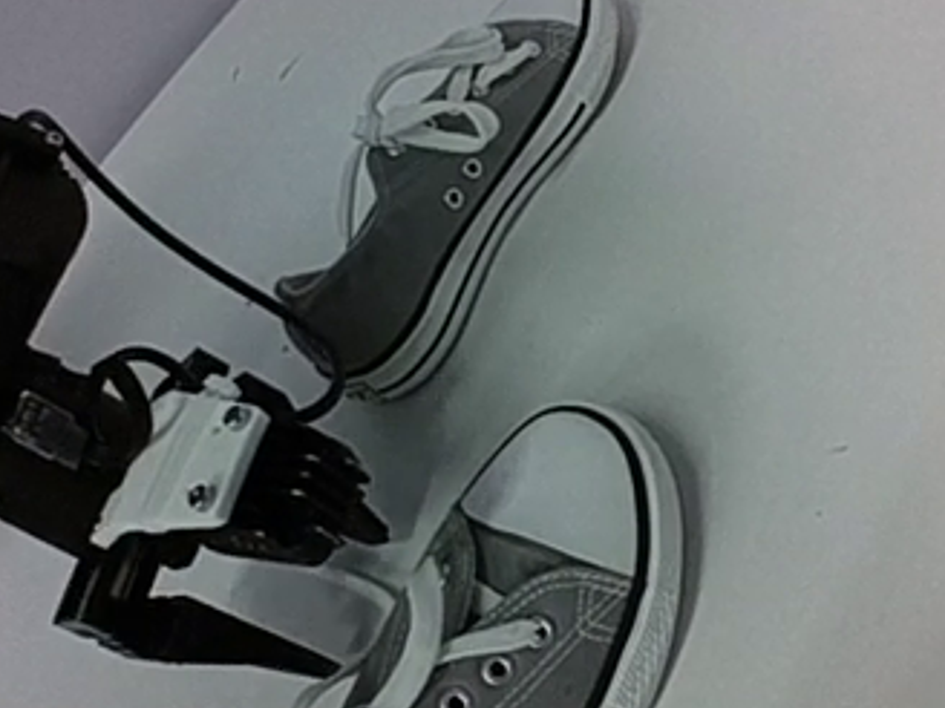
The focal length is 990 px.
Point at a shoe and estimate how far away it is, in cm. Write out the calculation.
Pixel: (448, 168)
Edge pixels: (361, 116), (521, 213)
Span in the image = √((521 − 361)² + (213 − 116)²) = 187 px
Actual span ≈ 8.5 cm
Depth = focal length × actual span ÷ span in the image = 990 × 8.5 ÷ 187 = 45.0 cm
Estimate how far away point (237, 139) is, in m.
0.628
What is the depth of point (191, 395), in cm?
29.5
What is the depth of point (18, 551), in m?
0.503
